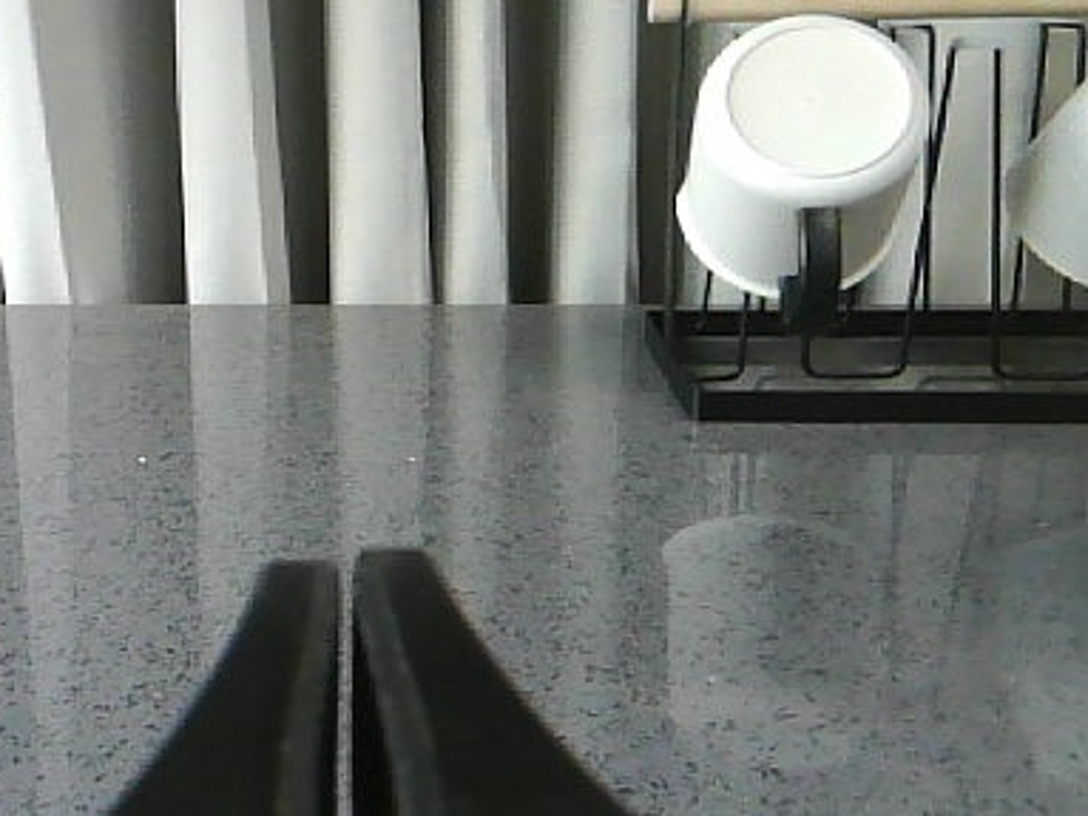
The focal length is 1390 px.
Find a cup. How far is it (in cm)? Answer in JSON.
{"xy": [808, 120], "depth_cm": 54.6}
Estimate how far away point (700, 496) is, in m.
0.53
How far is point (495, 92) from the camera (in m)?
0.76
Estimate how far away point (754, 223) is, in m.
0.56
